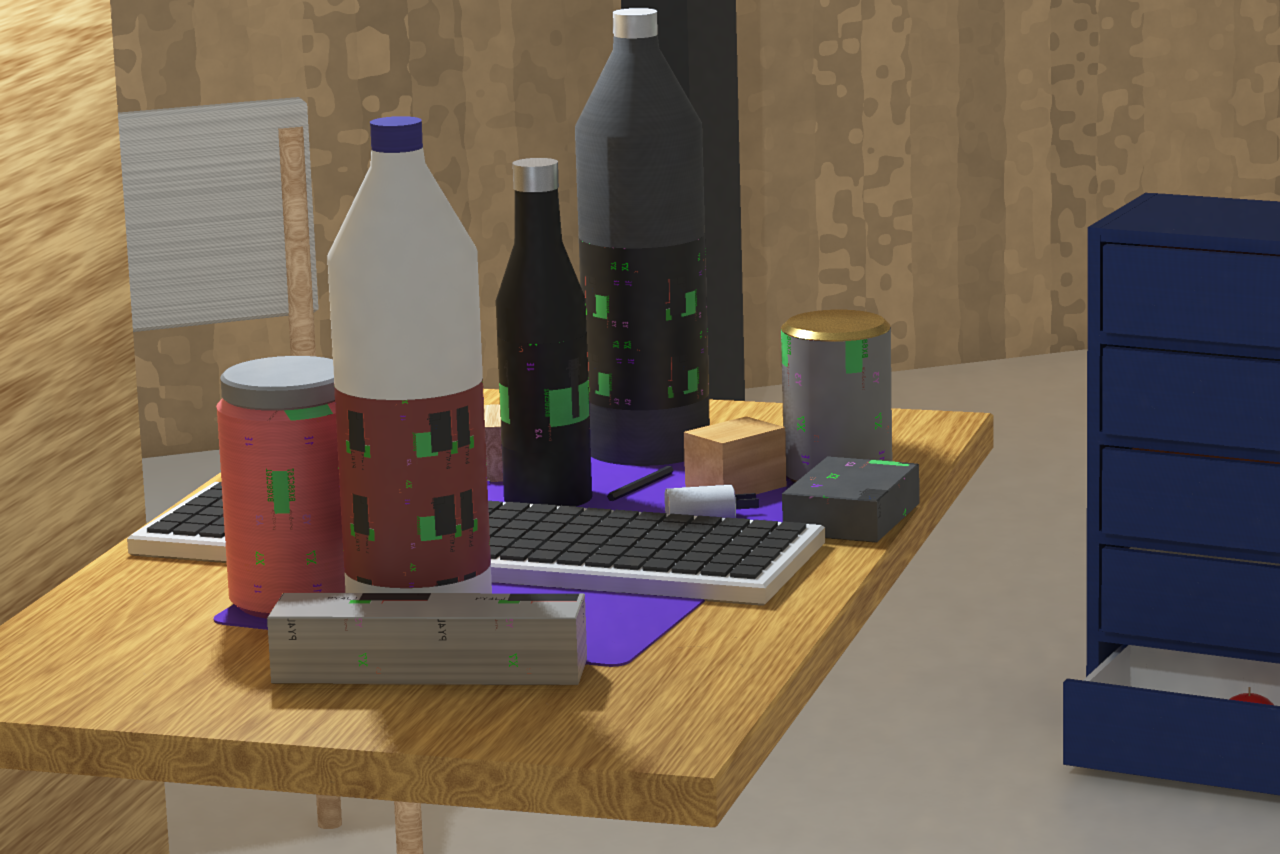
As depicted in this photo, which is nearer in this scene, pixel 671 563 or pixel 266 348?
pixel 671 563

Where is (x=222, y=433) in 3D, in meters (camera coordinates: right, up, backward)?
(-0.254, -0.004, -2.174)

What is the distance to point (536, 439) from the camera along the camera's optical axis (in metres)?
2.38

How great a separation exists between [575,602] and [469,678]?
0.07 m

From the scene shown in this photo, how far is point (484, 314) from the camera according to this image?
581.7 cm

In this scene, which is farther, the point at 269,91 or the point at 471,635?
the point at 269,91

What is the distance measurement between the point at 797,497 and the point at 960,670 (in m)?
2.32

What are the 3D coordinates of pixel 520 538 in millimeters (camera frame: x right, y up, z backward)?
(-77, -71, -2293)

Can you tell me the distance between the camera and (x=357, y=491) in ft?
6.92

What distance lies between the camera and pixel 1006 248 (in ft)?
19.97

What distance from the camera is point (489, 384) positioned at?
19.192ft

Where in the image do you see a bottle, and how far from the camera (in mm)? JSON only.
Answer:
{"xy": [642, 253], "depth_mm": 2452}

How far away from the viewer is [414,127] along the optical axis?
6.799ft

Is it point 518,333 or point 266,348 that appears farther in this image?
point 266,348

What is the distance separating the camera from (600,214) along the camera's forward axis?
245.5cm

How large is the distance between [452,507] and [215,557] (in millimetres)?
263

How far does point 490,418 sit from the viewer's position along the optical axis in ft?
8.12

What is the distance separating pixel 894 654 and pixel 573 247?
54.35 inches
